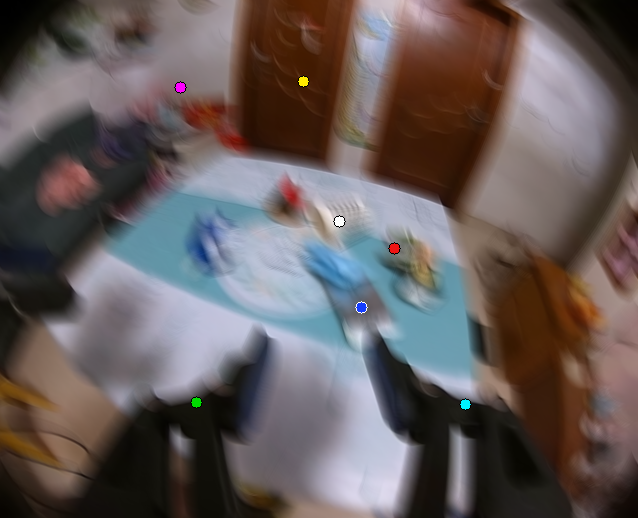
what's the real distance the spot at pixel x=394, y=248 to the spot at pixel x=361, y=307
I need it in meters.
0.153m.
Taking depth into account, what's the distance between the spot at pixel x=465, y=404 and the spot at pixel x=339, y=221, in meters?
0.334m.
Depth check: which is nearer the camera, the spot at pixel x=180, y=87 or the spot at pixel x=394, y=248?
The spot at pixel x=394, y=248.
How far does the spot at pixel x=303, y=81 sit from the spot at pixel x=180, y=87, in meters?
1.188m.
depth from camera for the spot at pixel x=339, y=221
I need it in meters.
0.371m.
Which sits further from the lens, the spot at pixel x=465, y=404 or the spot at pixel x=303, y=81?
The spot at pixel x=303, y=81.
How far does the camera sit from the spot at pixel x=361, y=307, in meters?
0.291m.
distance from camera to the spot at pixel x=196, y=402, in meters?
0.063m.
